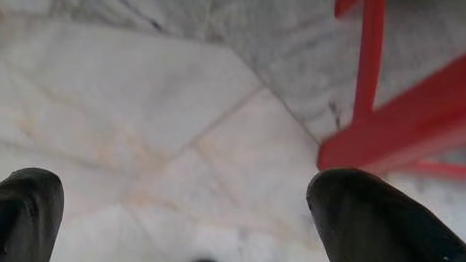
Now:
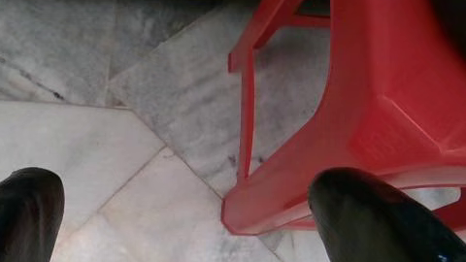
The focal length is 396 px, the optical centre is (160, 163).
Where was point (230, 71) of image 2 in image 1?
[336, 16]
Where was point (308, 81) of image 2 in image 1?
[418, 34]
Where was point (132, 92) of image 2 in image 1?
[233, 29]
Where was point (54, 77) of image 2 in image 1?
[153, 6]
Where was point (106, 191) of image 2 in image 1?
[200, 125]
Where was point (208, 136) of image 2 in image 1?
[309, 80]
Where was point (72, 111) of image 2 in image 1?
[170, 41]
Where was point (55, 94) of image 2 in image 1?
[153, 23]
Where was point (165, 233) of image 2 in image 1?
[258, 172]
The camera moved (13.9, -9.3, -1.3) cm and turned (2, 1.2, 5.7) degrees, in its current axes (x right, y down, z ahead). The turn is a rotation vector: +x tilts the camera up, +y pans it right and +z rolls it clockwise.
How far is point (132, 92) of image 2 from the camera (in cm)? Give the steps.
Same point in image 1: (233, 29)
Lens distortion: small
With the camera's turn undone = (233, 29) rotated by (-2, -1.2, -5.7) degrees = (211, 39)
Parallax in x = 211 - 132 = 79 px
Pixels from centre = 211 - 160 = 51 px
Depth = (focal length * move right - pixels from centre * move ahead) / parallax = (396 * 13.9 - 51 * (-1.3)) / 79 = (5504.4 - (-66.3)) / 79 = 5570.7 / 79 = 70.5 cm
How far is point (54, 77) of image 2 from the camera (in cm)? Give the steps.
Same point in image 1: (153, 6)
Lens distortion: small
With the camera's turn undone = (153, 6) rotated by (-2, -1.2, -5.7) degrees = (130, 23)
Parallax in x = 130 - 54 = 76 px
Pixels from centre = 130 - 160 = -30 px
Depth = (focal length * move right - pixels from centre * move ahead) / parallax = (396 * 13.9 - (-30) * (-1.3)) / 76 = (5504.4 - 39) / 76 = 5465.4 / 76 = 71.9 cm
